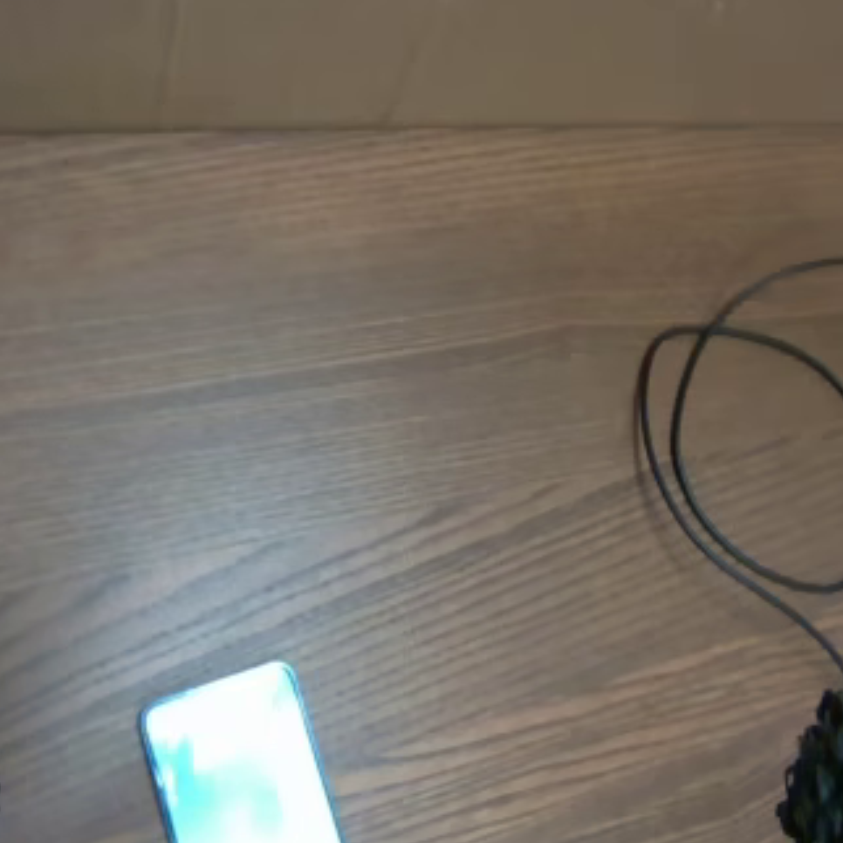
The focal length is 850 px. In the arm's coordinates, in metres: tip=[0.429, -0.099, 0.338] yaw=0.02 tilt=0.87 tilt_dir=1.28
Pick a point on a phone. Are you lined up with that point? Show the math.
Phone: at (226, 734)
Going straight down, the gripper lands at: (151, 761)
Gap right in the image ≈ 0.034 m
Gap up in the image ≈ 0.013 m
Image right, in the arm's axes = (cos(yaw), sin(yaw)) = (cos(0.02), sin(0.02)) = (1.000, 0.020)
Image up, in the arm's axes = (-sin(yaw), cos(yaw)) = (-0.020, 1.000)
Move = gap right · image right + gap up · image up = 0.034 · (1.000, 0.020) + 0.013 · (-0.020, 1.000) = (0.034, 0.014) m
New position = tip + move = (0.429, -0.099) + (0.034, 0.014) = (0.463, -0.085) m
Distance to move = √(0.034² + 0.014²) = 0.037 m
Lined up (within 0.02 m)? 0.037 ≥ 0.02, so no
